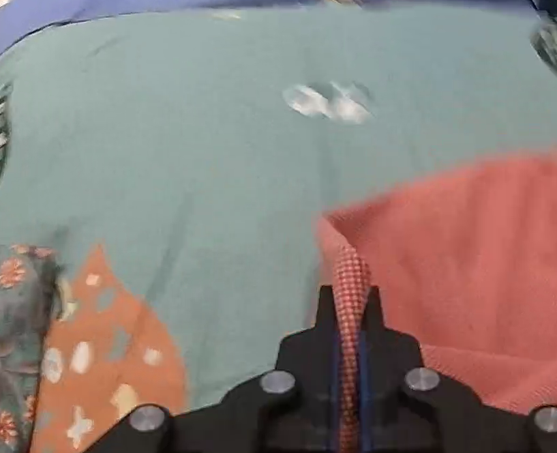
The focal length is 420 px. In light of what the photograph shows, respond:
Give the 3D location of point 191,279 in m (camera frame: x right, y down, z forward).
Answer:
(-0.039, 0.023, 0.183)

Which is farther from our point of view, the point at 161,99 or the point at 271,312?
the point at 161,99

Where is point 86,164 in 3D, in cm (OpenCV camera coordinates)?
(-12.9, -3.8, 25.9)

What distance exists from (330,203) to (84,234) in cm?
14.4

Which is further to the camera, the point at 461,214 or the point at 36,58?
the point at 36,58

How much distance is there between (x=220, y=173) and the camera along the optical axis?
21.4 centimetres

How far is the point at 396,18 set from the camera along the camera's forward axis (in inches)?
11.43

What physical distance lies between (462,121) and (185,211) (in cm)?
15.8

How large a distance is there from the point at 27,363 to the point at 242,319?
0.428 ft

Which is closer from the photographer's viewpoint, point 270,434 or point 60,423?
point 270,434

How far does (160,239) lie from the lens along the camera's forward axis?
0.201 meters

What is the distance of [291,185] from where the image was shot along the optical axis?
200mm

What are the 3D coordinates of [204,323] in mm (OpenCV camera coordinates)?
(-31, 40, 169)

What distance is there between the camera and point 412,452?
0.067 metres

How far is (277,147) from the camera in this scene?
21.5 cm

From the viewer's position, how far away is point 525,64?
0.820ft

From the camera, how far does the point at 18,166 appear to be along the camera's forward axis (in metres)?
0.297

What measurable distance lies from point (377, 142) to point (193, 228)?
102 mm

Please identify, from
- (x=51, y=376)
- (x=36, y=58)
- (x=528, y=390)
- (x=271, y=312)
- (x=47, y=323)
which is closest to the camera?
(x=528, y=390)

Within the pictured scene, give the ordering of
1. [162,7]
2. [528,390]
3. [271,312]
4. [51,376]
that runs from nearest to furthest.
[528,390] < [271,312] < [51,376] < [162,7]

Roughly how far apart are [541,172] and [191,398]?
191 mm

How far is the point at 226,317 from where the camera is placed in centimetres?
16.9

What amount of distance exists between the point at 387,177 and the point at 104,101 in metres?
0.215
